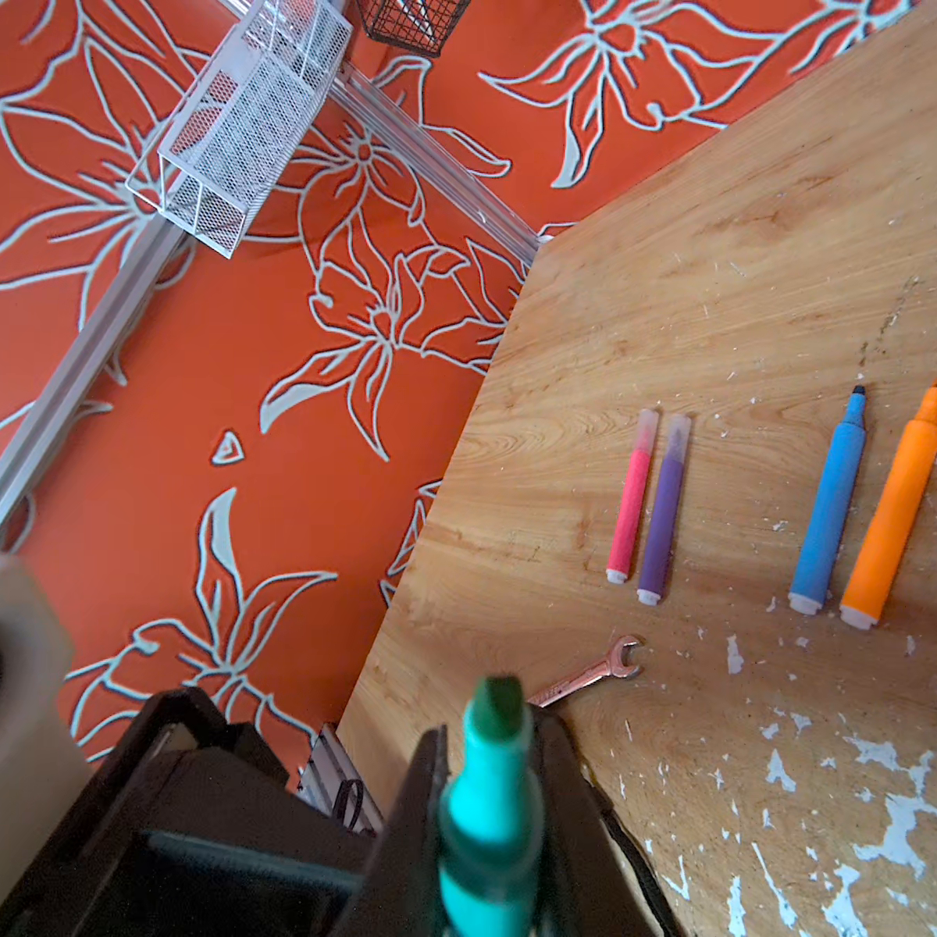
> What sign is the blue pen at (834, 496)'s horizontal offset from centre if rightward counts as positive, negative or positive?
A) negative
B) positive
B) positive
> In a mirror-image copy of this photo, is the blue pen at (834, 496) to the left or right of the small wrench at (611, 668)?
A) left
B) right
A) left
